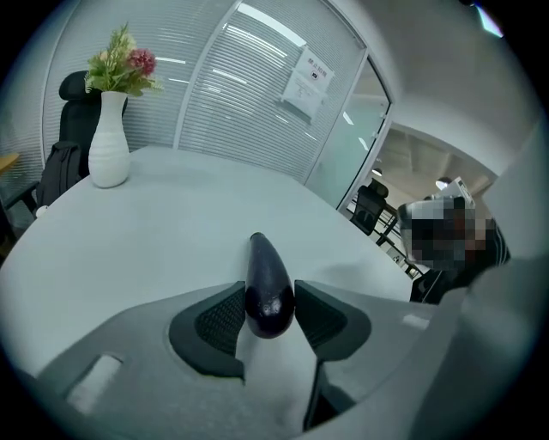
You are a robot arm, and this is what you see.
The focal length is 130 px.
Operator: Kindly provide the distance between the eggplant at (268, 284) and the tabletop at (172, 224). Report lengths in m. A rough figure will do. Format: JSON
Robot: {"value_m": 0.20}
Operator: What's the distance to the eggplant at (268, 284) from the camera position? Report lengths in m. A rough figure will do. Format: JSON
Robot: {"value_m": 0.10}
Operator: Compare the depth of the surface at (343, 121) and the tabletop at (172, 224). Which is farther? Format: JSON
Robot: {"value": "surface at (343, 121)"}
Operator: Checking: how far is the surface at (328, 152) from the surface at (154, 233)? Report lengths in m. A rough figure will do. Format: JSON
Robot: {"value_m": 1.50}
Operator: How far away from the viewer does the surface at (154, 233) sit? Report lengths in m. A rough figure will do. Format: JSON
Robot: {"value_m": 0.16}
Operator: How far does the surface at (245, 202) lie from the point of view of this shot? Report lengths in m. A rough figure will do. Format: JSON
Robot: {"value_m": 0.36}
Operator: Would you say the surface at (383, 271) sits under 0.1m away from the camera? Format: JSON
Robot: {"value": false}
